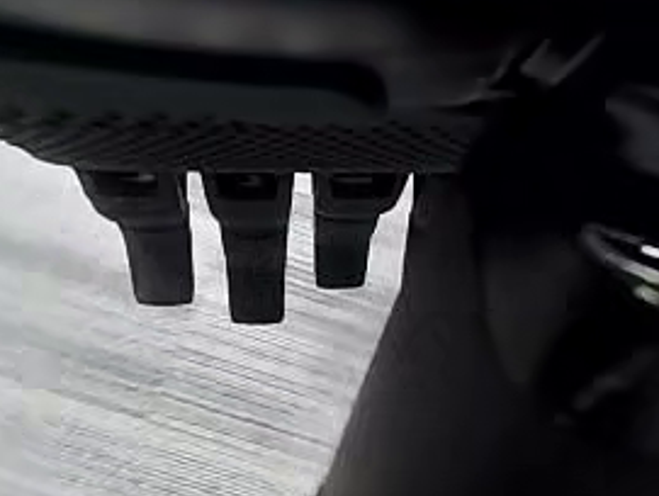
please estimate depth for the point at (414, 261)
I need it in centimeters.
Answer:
Maybe 7.8 centimeters.
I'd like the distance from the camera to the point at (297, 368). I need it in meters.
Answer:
0.564 meters.
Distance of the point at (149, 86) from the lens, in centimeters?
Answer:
6.5 centimeters from the camera.
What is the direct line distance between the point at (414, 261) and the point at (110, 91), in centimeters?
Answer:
Just about 3.4 centimeters.
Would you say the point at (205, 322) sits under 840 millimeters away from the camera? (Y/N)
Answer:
Y
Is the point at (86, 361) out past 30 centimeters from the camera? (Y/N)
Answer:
Y
